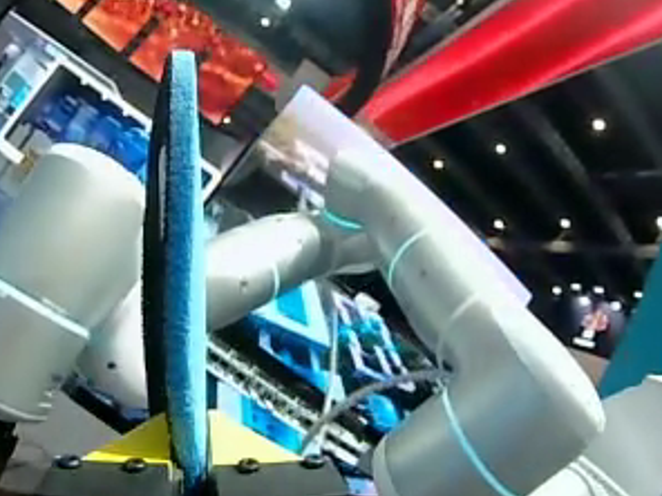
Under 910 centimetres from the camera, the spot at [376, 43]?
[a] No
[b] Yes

b

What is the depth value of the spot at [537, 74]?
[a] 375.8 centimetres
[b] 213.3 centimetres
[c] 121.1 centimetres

a

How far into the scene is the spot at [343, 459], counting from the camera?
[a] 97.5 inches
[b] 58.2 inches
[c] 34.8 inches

a

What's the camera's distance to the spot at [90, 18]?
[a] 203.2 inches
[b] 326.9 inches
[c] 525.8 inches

a

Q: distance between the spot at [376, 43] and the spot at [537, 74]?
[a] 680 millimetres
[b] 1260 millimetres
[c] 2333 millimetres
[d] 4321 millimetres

c

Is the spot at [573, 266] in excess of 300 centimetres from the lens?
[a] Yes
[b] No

a

